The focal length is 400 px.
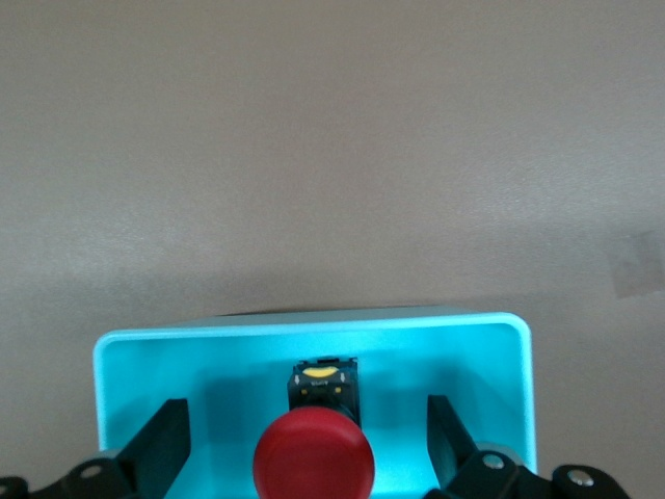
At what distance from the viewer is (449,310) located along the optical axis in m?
0.188

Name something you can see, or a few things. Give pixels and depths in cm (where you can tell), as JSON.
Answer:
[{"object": "red button", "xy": [312, 457], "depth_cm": 11.8}, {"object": "cyan tray", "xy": [312, 332]}]

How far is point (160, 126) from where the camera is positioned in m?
0.204

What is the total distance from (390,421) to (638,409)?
121 millimetres

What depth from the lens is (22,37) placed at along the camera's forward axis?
0.680 feet

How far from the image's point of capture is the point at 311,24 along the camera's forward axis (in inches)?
7.88

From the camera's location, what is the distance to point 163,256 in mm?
204

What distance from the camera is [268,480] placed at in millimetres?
118

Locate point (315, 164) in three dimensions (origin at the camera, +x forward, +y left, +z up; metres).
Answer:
(0.200, 0.010, 0.044)

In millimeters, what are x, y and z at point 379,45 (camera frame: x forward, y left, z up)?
(199, -22, 104)

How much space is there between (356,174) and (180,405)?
0.128 metres

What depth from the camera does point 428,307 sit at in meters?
0.196

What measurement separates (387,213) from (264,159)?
67 mm

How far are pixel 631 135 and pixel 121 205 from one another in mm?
255

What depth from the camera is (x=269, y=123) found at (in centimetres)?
20.1
